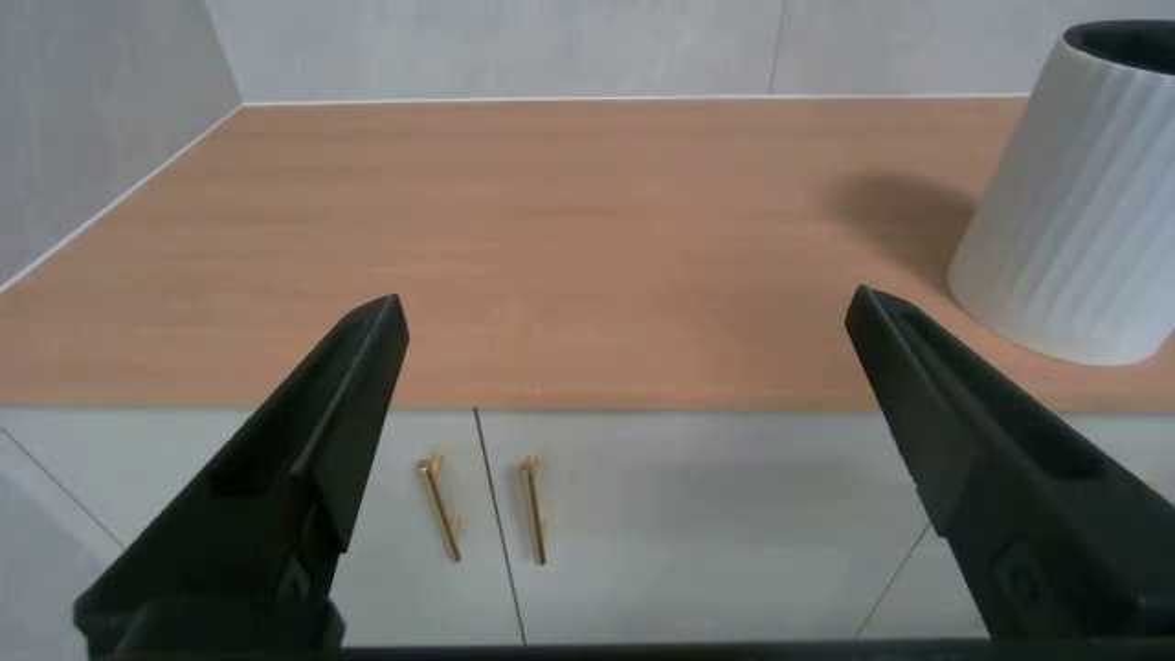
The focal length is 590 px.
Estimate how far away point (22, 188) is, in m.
0.556
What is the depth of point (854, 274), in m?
0.533
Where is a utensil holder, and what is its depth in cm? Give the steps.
Position in the image: (1084, 193)
Edges: (1062, 35), (1062, 358)
Size in the image = 358 - 35 = 323 px
Real size ≈ 22.8 cm
Distance from the camera = focal length * real size / size in the image = 590 * 22.8 / 323 = 41.6 cm
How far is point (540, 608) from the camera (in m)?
0.718
